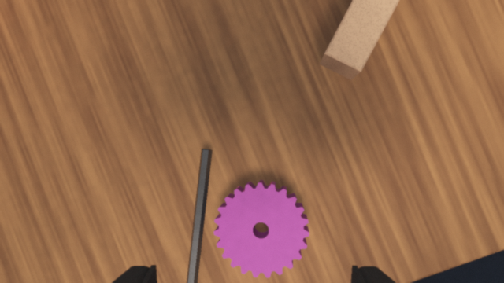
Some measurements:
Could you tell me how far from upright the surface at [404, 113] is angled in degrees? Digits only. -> 90
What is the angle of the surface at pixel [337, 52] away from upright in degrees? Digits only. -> 89
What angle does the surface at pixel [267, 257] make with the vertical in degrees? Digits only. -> 90
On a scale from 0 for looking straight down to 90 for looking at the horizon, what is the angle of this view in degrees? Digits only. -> 6
